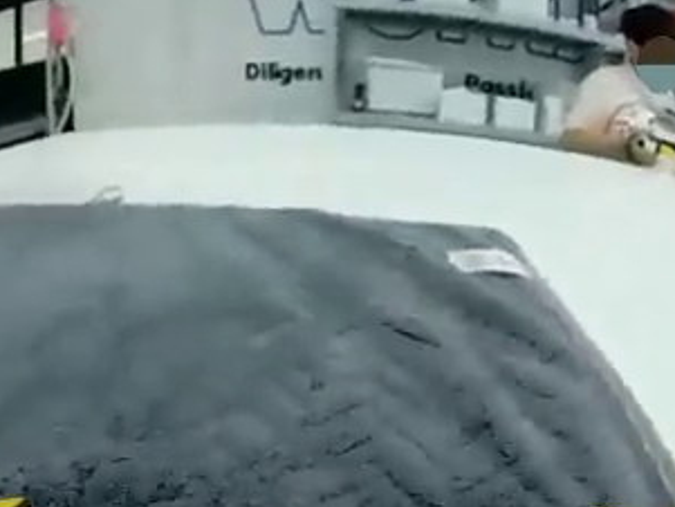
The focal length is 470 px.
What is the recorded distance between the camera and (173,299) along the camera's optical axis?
22.7cm

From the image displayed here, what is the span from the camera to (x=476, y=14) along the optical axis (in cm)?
193.7

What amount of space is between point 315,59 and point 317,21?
0.240 metres

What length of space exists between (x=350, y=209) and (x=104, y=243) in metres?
0.201

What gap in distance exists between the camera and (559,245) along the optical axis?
34.9cm

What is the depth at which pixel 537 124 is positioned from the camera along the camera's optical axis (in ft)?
7.726

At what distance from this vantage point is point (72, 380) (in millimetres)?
157

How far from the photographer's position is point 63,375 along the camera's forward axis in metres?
0.159

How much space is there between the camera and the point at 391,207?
1.351 feet

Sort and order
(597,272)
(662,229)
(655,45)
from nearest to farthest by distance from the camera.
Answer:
(597,272) < (662,229) < (655,45)

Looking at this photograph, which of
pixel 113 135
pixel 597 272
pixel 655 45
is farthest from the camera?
pixel 655 45

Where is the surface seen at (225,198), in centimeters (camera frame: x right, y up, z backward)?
(-10.2, 5.1, -42.7)

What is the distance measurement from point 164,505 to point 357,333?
0.378 feet

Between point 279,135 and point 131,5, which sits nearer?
point 279,135

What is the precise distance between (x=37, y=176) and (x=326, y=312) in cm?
55.2

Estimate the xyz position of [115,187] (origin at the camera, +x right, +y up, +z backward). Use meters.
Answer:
(-0.238, 0.076, -0.472)

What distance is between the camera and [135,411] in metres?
0.145

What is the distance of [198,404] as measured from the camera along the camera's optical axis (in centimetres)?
15.2

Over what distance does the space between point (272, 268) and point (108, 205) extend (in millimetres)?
217

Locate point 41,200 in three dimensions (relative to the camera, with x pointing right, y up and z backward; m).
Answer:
(-0.309, 0.063, -0.429)

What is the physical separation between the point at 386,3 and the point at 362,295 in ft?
6.997

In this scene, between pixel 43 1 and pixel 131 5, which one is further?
pixel 43 1

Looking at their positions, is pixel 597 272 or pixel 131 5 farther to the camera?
pixel 131 5
